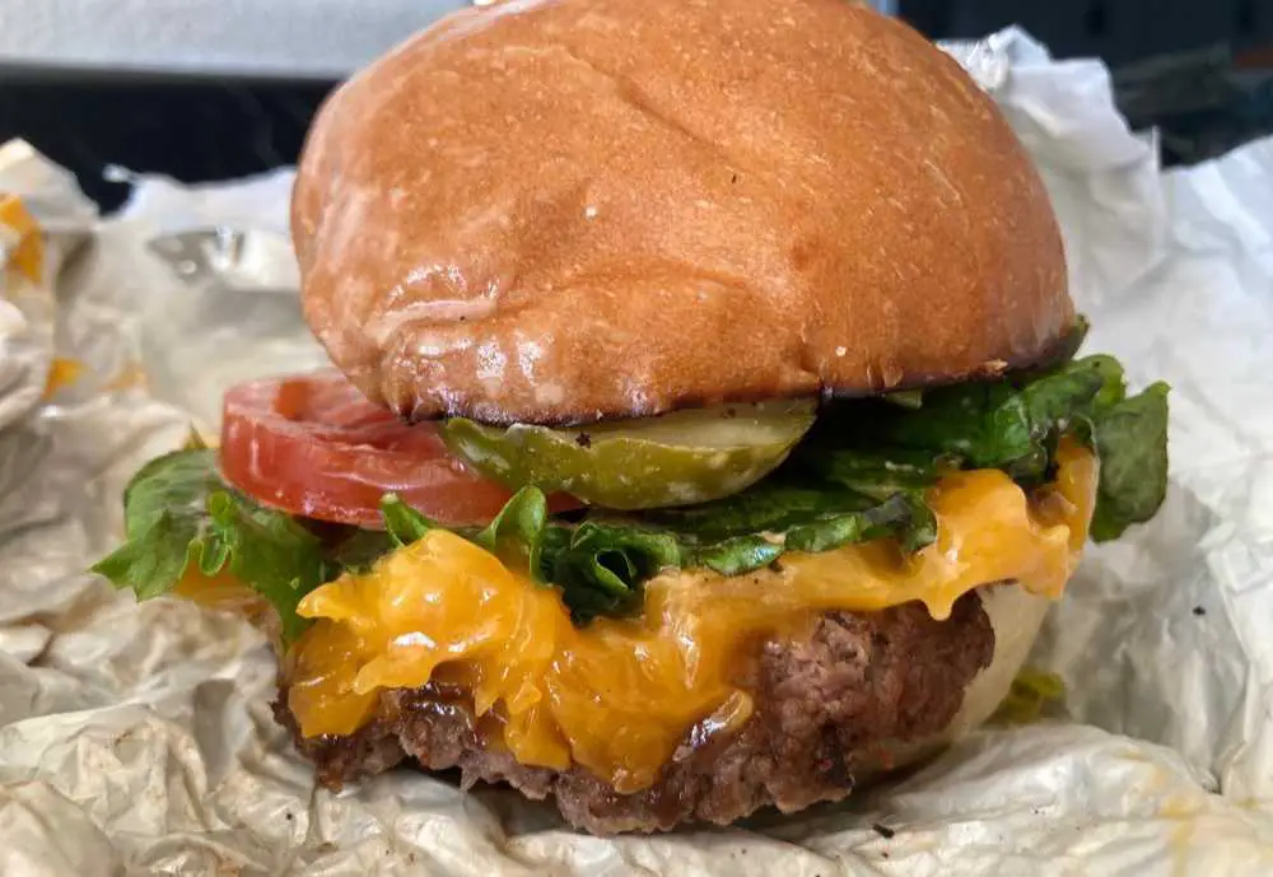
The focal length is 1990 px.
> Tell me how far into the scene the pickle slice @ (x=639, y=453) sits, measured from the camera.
About 25 centimetres
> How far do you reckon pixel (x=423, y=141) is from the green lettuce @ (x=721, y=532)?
About 7 centimetres
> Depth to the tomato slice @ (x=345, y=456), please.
About 28 centimetres
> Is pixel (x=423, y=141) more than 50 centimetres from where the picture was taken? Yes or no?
No
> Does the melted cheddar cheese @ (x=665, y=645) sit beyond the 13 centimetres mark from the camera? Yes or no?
Yes
